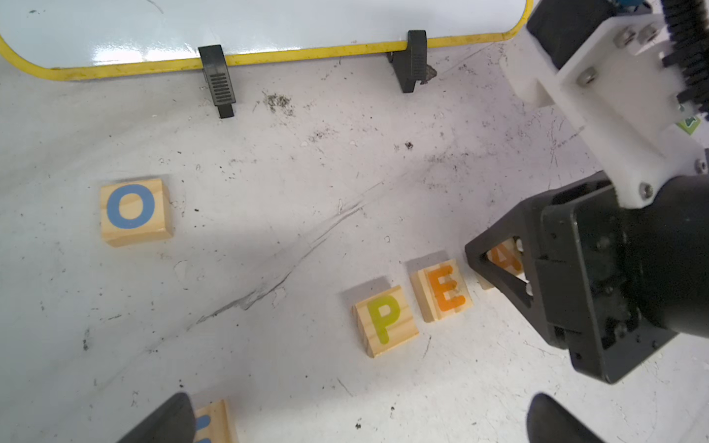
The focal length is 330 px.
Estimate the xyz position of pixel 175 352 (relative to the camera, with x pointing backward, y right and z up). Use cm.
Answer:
(-17.7, -9.4, -6.5)

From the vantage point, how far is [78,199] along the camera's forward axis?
19.3cm

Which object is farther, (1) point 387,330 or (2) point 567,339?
(1) point 387,330

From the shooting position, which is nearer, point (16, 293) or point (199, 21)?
point (16, 293)

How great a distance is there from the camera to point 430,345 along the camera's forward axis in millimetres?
205

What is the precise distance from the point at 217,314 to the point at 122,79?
0.518 feet

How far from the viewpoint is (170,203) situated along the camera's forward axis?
0.662 feet

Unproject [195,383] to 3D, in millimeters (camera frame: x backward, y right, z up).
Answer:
(-175, -82, -79)

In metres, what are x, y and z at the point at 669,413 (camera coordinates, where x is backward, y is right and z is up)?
(-0.221, 0.219, -0.125)

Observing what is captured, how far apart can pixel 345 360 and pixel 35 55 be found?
9.10 inches

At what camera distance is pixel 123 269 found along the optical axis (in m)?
0.185

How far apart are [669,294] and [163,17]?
0.272 m

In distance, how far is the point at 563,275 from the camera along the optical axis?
12.6 centimetres

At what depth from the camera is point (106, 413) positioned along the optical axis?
16.4cm

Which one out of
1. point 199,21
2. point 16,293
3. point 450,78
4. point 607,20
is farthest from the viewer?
point 450,78

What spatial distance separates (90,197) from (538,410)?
0.769 ft

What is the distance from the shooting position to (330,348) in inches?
7.58

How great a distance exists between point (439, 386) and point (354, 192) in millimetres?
126

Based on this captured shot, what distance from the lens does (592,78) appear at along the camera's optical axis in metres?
0.138

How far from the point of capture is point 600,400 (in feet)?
0.702

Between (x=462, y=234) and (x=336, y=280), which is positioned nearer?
(x=336, y=280)

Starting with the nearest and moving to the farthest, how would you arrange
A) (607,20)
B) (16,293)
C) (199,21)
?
(607,20) < (16,293) < (199,21)

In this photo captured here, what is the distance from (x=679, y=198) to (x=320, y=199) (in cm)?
17.5
